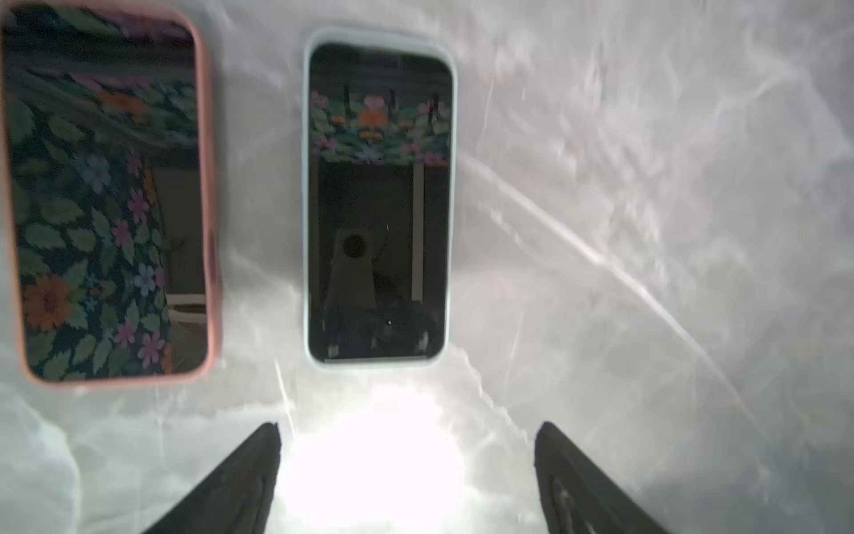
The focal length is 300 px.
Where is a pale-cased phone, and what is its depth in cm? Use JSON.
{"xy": [377, 203], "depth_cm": 15.4}
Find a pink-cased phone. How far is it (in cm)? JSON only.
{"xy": [110, 198], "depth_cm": 13.2}
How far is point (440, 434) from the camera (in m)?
0.170
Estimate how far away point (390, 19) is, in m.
0.155
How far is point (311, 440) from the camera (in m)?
0.157
